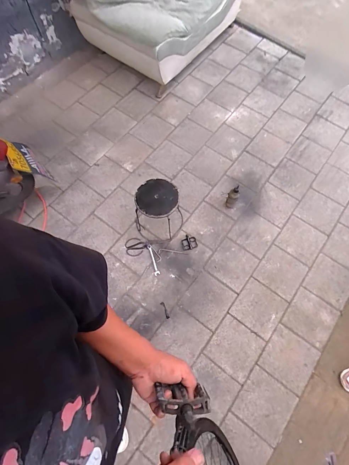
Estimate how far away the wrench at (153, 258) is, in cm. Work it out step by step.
Edges: (148, 244), (158, 275)
True span parallel to the image plane: about 18.9 cm
Span in pixels = sqrt((158 - 148)^2 + (275 - 244)^2) = 33 px
Focal length: about 270 px
Depth = focal length * true span / span in pixels = 270 * 18.9 / 33 = 154.6 cm
